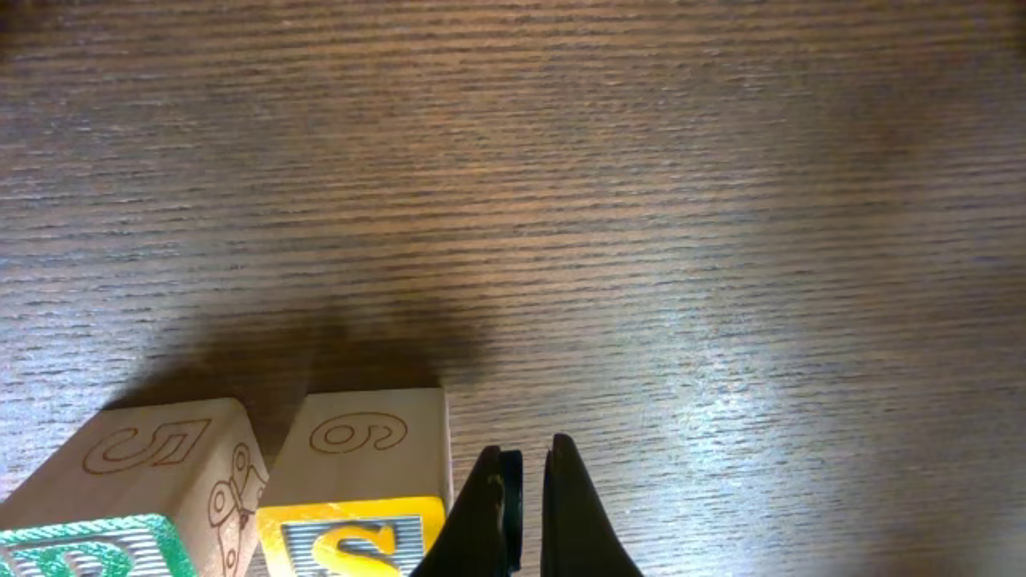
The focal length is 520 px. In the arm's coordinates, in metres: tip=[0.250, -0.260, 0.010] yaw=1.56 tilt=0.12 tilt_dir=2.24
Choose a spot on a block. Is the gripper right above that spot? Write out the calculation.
Block: pixel (355, 504)
Spot straight below the gripper: (500, 407)
Gap right in the image ≈ -0.025 m
Gap up in the image ≈ 0.005 m (as if seen from straight overhead; perspective puts the point's pixel below the landing spot)
Image right, in the arm's axes = (cos(yaw), sin(yaw)) = (cos(1.56), sin(1.56)) = (0.011, 1.000)
Image up, in the arm's axes = (-sin(yaw), cos(yaw)) = (-1.000, 0.011)
Move = gap right * image right + gap up * image up = -0.025 * (0.011, 1.000) + 0.005 * (-1.000, 0.011) = (-0.005, -0.025) m
Target = tip + move = (0.250, -0.260) + (-0.005, -0.025) = (0.245, -0.285) m
Length of the move = sqrt((-0.005)^2 + (-0.025)^2) = 0.025 m
Lined up (within 0.02 m)? 0.025 >= 0.02, so no
